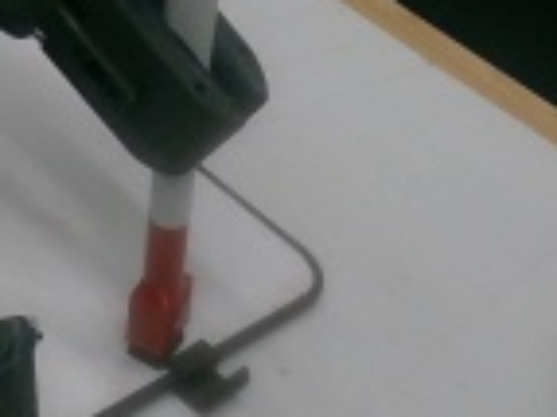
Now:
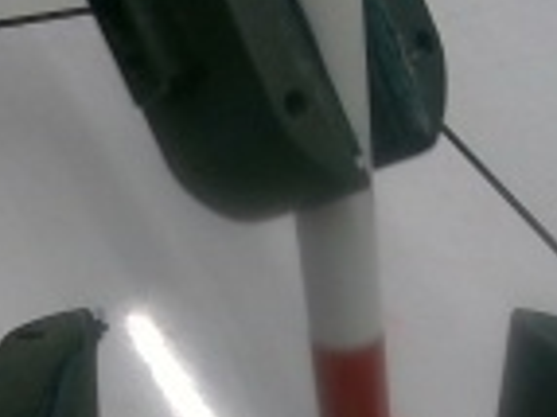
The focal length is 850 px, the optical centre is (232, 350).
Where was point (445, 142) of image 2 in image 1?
hidden
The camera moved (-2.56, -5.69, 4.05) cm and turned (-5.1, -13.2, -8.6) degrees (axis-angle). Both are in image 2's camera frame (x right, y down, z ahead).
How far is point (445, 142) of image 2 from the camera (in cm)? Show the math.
Same point in image 1: hidden, so can't triangulate
Depth ≈ 26.8 cm
